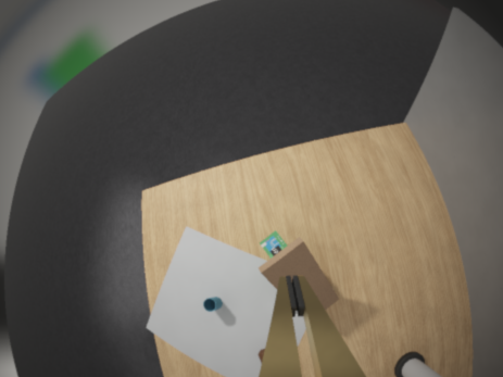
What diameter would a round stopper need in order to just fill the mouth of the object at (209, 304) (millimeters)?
33
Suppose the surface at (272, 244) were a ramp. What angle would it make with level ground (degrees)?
0
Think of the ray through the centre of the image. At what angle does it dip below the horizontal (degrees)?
65
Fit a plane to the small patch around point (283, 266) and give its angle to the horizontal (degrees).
48
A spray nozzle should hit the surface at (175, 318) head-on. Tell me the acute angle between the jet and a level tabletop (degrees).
90
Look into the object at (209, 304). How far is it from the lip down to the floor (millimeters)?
44
